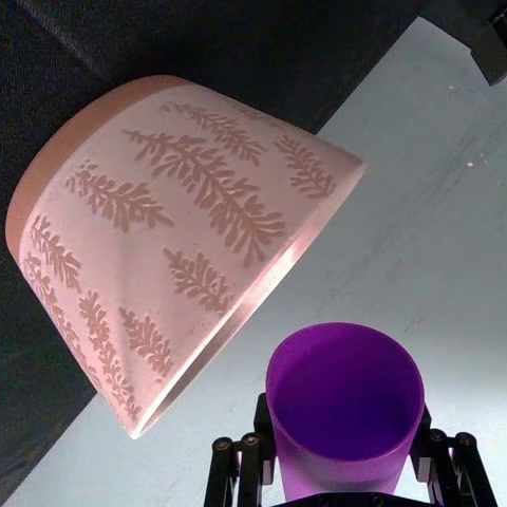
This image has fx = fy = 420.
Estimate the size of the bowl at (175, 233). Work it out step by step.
True size ≈ 9.8 cm
Edges: (59, 331), (254, 109)
Apparent size = √((254 - 59)² + (331 - 109)²) = 295 px
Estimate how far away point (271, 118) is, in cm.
14.7
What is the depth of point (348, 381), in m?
0.16
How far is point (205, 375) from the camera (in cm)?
71.6
